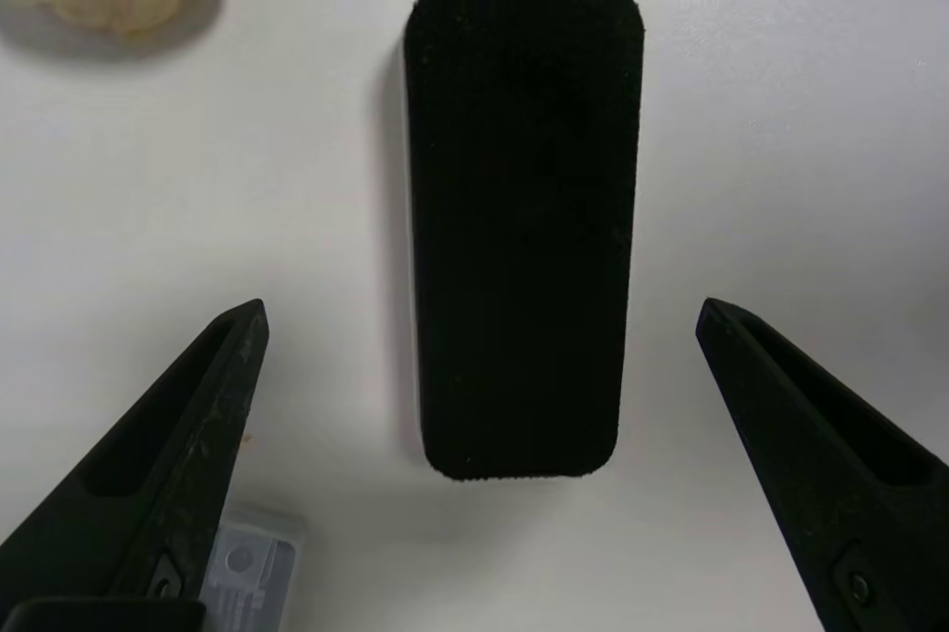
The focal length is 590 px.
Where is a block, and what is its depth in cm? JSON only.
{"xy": [522, 229], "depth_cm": 14.7}
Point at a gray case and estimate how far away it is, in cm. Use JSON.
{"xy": [248, 585], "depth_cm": 20.9}
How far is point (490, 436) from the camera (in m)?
0.166
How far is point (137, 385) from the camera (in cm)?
20.1
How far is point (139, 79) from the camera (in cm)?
16.9
